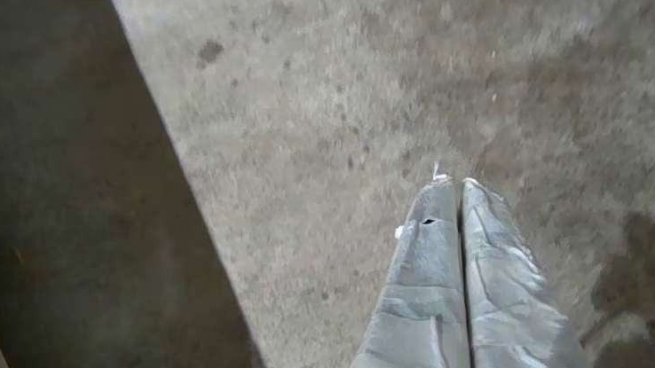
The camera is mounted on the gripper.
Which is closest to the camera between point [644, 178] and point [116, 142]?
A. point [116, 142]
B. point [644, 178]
B. point [644, 178]
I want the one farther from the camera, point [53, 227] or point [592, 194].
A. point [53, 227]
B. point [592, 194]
A. point [53, 227]
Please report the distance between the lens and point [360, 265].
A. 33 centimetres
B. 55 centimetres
B. 55 centimetres
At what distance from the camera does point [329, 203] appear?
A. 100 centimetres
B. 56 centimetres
B. 56 centimetres
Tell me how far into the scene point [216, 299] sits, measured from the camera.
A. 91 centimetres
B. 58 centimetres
B. 58 centimetres
